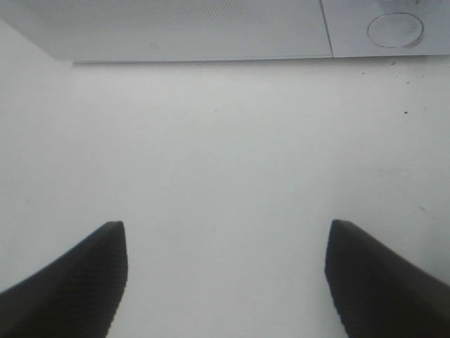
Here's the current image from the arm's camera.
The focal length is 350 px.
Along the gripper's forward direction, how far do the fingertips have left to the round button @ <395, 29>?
~6.5 in
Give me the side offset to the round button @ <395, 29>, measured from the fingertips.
Right 5.0 in
